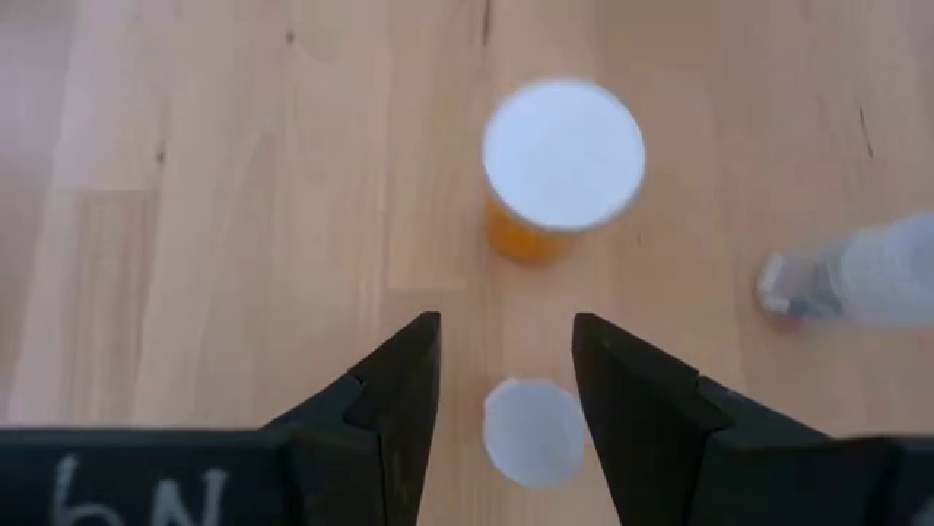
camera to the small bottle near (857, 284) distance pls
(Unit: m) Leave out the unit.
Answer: 0.141
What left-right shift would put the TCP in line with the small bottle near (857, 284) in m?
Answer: 0.108 right
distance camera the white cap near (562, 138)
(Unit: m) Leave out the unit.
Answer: 0.130
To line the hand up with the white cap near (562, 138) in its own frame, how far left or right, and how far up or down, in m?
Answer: 0.016 right; 0.043 up
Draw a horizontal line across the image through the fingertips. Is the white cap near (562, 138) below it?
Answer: no
